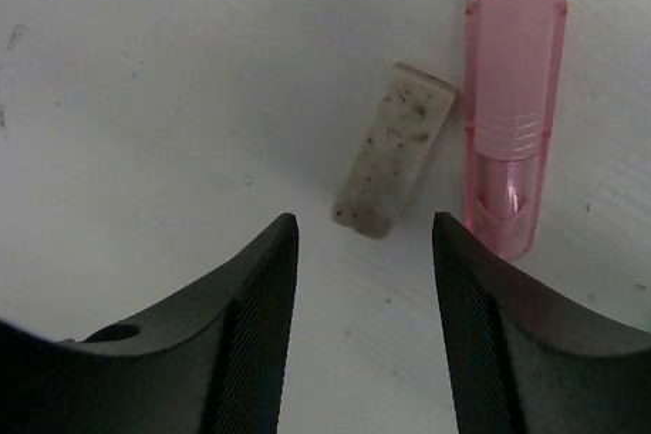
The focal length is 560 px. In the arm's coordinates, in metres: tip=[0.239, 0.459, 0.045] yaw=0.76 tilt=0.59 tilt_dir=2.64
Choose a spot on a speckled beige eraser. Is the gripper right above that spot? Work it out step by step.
Speckled beige eraser: pixel (418, 101)
Where the gripper would land: (383, 179)
Gap right in the picture ≈ 0.010 m
Gap up in the picture ≈ 0.025 m
Picture right, in the arm's axes = (cos(yaw), sin(yaw)) = (cos(0.76), sin(0.76)) = (0.725, 0.689)
Picture up, in the arm's axes = (-sin(yaw), cos(yaw)) = (-0.689, 0.725)
Move = gap right × picture right + gap up × picture up = 0.010 × (0.725, 0.689) + 0.025 × (-0.689, 0.725) = (-0.010, 0.025) m
Target = tip + move = (0.239, 0.459) + (-0.010, 0.025) = (0.229, 0.484) m
Length of the move = √((-0.010)² + 0.025²) = 0.027 m
Lined up (within 0.02 m)? 0.027 ≥ 0.02, so no
